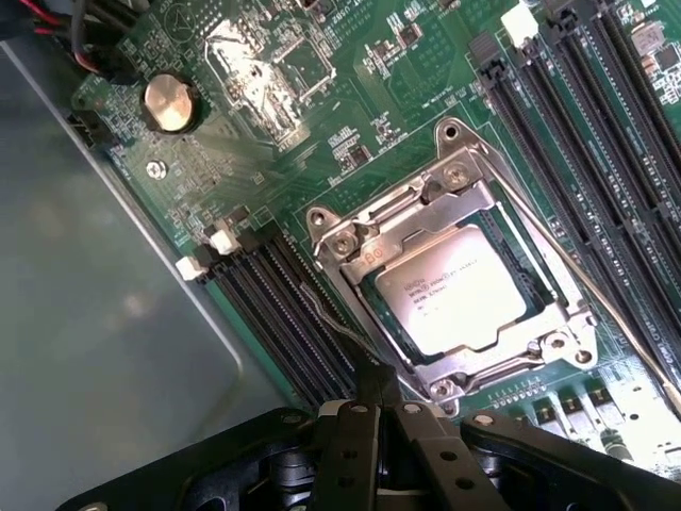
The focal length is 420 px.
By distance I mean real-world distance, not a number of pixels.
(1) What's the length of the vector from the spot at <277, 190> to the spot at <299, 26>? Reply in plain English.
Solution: Just about 5.6 cm.
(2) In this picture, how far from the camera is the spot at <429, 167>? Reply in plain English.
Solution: About 13.9 cm from the camera.
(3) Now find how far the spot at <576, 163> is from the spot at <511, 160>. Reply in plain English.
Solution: Estimated: 1.9 cm.
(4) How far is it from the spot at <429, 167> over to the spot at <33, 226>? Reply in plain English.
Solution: Estimated: 13.1 cm.
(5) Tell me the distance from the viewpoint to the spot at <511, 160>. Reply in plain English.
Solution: 13.5 cm, roughly.
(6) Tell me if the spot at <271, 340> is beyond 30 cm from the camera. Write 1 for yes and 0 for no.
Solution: 0
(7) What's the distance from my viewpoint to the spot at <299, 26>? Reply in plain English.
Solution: 13.8 cm or so.
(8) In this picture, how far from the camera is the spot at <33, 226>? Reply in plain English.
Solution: The depth is 13.4 cm.
